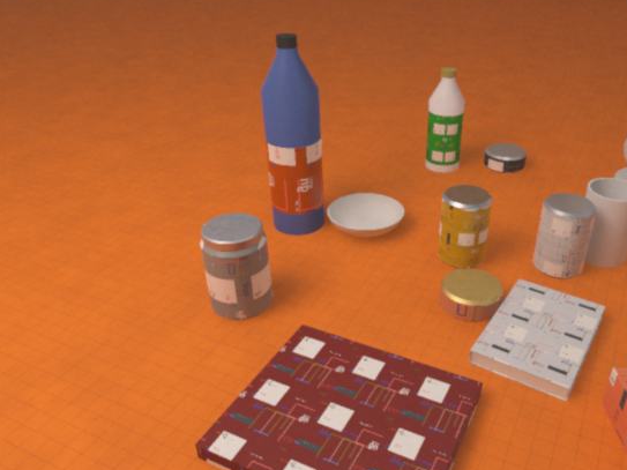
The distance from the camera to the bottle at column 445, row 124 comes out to 1.10m.
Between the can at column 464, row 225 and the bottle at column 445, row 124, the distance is 0.35m.
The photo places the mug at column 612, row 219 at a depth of 0.79m.
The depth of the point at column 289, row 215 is 0.94m.
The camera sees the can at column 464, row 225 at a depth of 0.81m.
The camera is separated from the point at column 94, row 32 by 2.38m.
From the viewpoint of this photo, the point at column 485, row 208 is 0.80m away.
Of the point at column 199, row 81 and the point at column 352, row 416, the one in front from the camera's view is the point at column 352, row 416.
